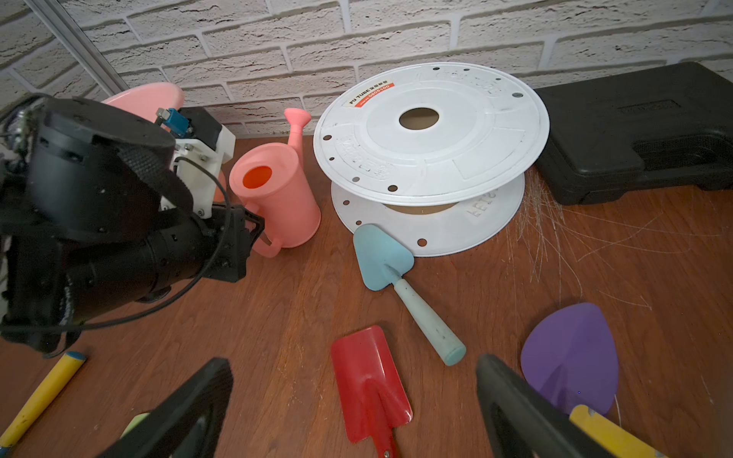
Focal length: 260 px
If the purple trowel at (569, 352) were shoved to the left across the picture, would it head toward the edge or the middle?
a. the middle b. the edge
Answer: a. the middle
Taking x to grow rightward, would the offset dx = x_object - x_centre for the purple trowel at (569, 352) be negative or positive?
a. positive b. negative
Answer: a. positive
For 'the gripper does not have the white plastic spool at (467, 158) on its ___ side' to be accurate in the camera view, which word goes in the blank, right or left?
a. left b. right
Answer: a. left
